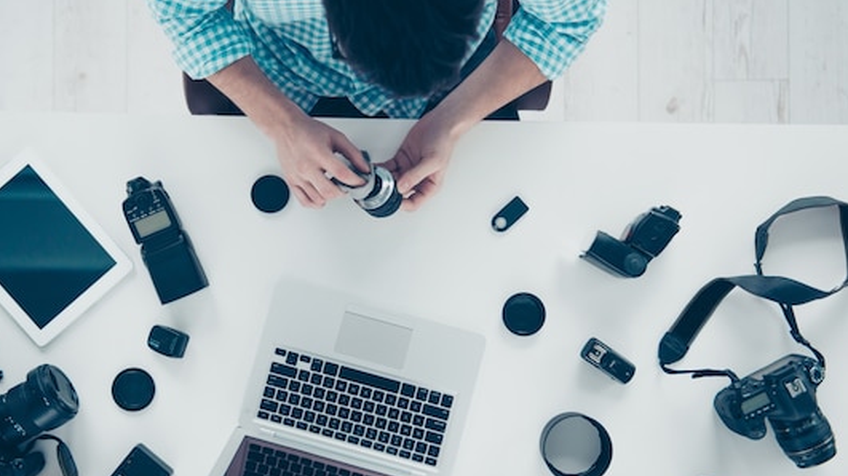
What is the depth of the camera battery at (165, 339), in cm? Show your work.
Opposite edges: (147, 335), (187, 348)
Physical size: about 6.5 cm
Apparent size = sqrt((187 - 147)^2 + (348 - 335)^2) = 42 px
Focal length: about 690 px
Depth = focal length * physical size / apparent size = 690 * 6.5 / 42 = 106.8 cm
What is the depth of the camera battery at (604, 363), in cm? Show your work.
Opposite edges: (584, 345), (633, 377)
Physical size: about 9.1 cm
Apparent size = sqrt((633 - 584)^2 + (377 - 345)^2) = 59 px
Depth = focal length * physical size / apparent size = 690 * 9.1 / 59 = 106.4 cm
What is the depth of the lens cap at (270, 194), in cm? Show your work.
Opposite edges: (249, 194), (290, 194)
Physical size: about 6.5 cm
Apparent size = 290 - 249 = 41 px
Depth = focal length * physical size / apparent size = 690 * 6.5 / 41 = 109.4 cm
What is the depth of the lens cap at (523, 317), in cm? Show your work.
Opposite edges: (501, 314), (546, 314)
Physical size: about 7.1 cm
Apparent size = 546 - 501 = 45 px
Depth = focal length * physical size / apparent size = 690 * 7.1 / 45 = 108.9 cm
